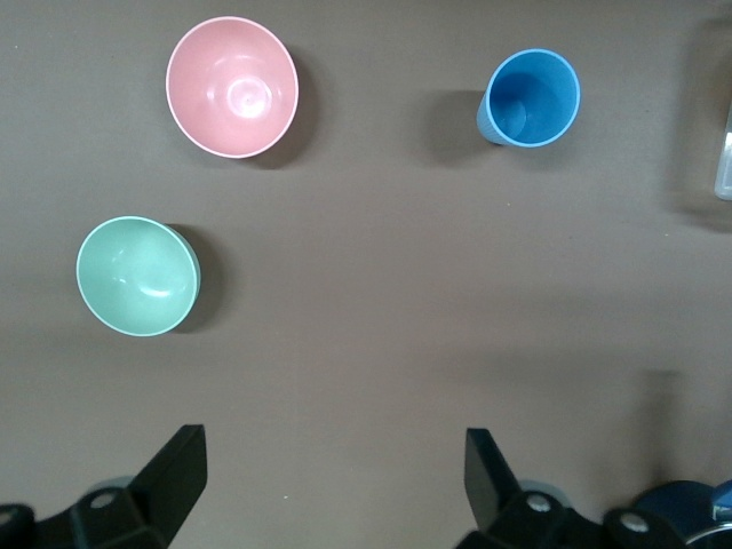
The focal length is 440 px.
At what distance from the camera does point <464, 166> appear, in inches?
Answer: 19.9 inches
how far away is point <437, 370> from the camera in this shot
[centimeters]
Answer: 55.4 centimeters
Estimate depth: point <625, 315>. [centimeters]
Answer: 53.4 centimeters
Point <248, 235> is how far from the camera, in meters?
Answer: 0.528 meters
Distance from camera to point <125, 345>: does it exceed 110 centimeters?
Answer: nope
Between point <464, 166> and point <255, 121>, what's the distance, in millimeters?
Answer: 241 millimeters
